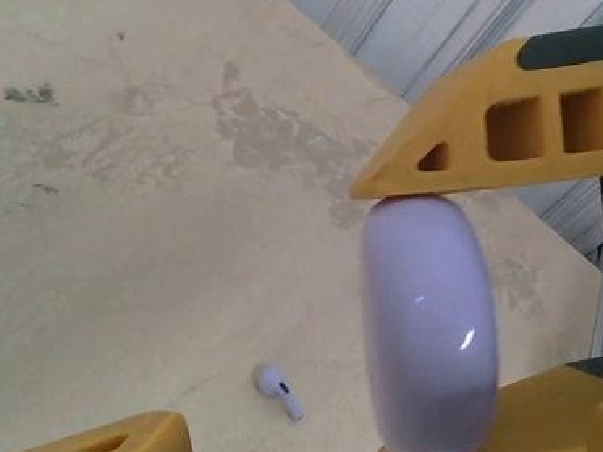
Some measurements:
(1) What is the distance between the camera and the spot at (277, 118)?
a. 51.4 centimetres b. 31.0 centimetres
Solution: a
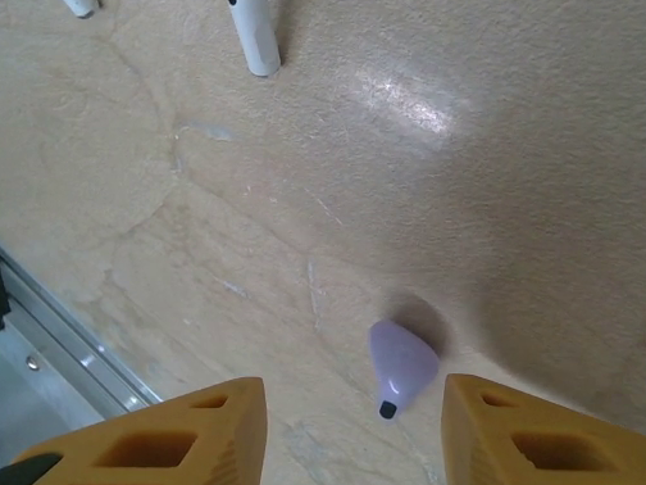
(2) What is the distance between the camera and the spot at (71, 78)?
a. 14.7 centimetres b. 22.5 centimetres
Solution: a
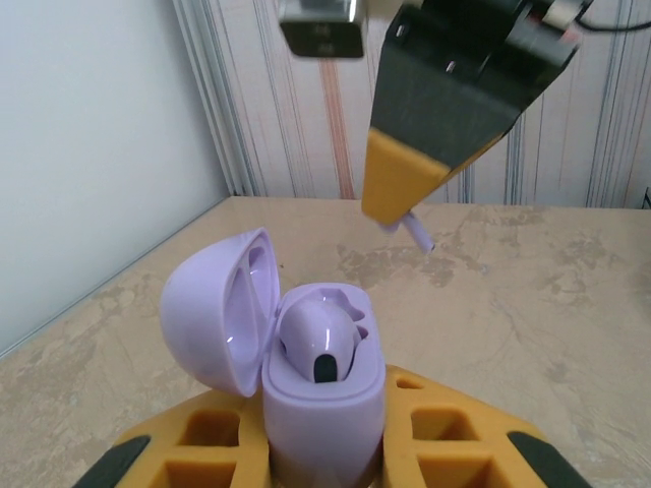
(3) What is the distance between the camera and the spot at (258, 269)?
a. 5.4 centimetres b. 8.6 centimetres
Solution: b
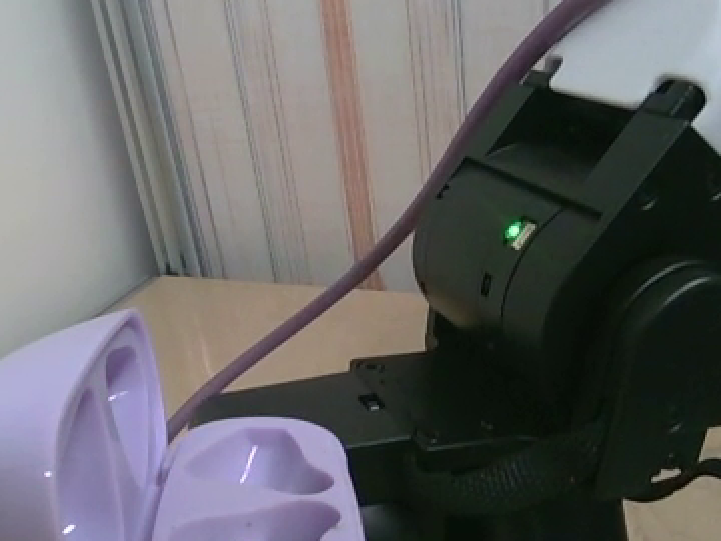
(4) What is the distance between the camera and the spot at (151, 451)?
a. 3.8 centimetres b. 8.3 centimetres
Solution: b
